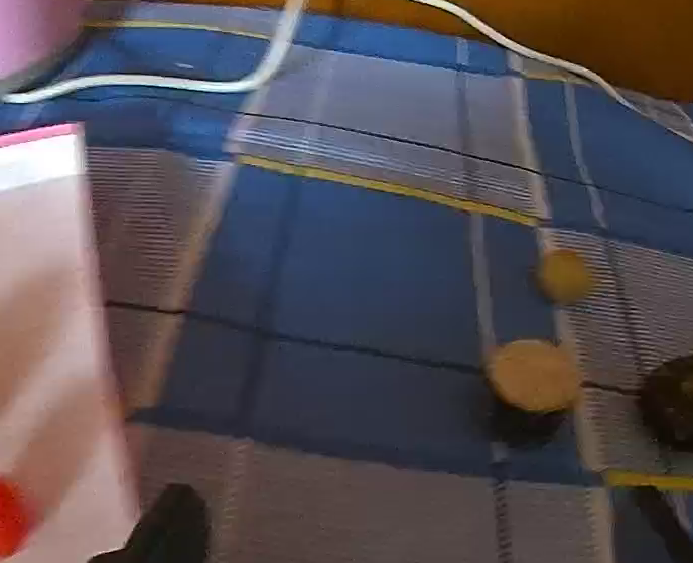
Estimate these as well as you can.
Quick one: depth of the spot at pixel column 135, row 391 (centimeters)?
Approximately 21.4 cm.
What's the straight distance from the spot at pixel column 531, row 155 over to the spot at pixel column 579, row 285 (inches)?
Best guess: 4.9 in.
